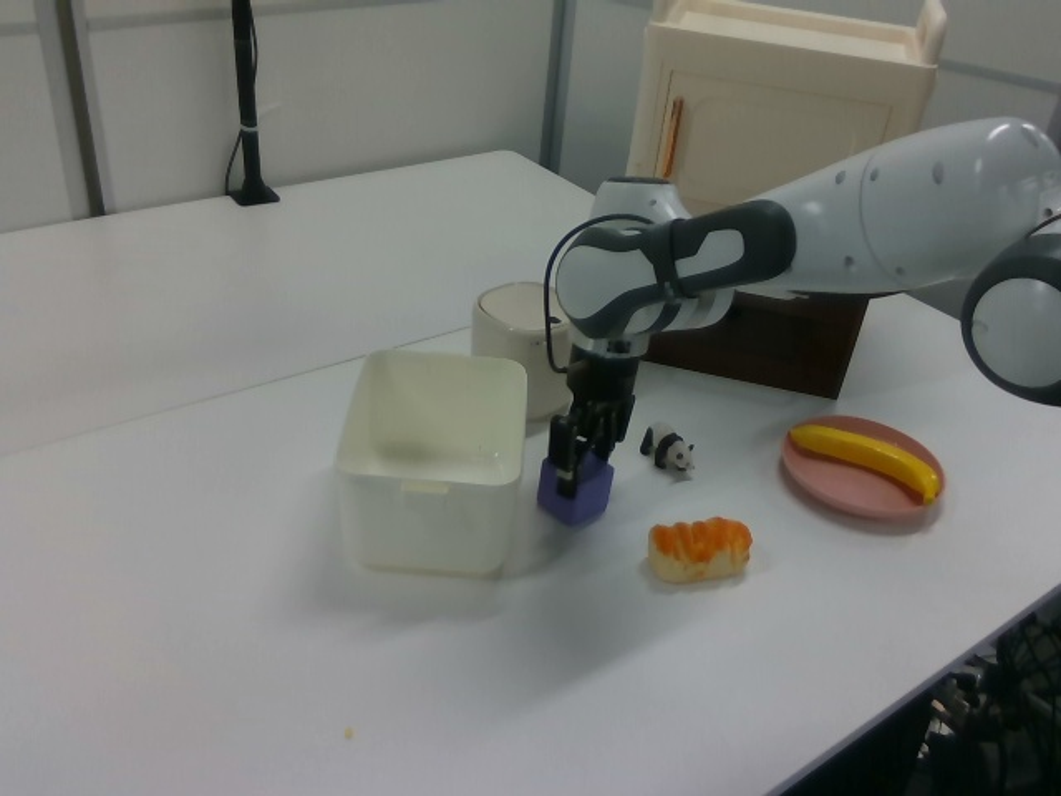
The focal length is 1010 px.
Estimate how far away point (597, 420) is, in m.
1.086
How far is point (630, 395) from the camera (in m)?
1.079
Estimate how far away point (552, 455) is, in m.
1.080
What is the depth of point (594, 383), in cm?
105.7
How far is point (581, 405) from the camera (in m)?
1.071
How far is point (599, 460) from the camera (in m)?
1.163
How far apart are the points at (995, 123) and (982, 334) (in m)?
0.155
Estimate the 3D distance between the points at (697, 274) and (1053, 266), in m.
0.279
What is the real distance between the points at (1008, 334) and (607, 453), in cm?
59.7
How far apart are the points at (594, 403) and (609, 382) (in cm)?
3.3
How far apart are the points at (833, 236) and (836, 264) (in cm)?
2.1
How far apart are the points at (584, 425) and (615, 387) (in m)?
0.055
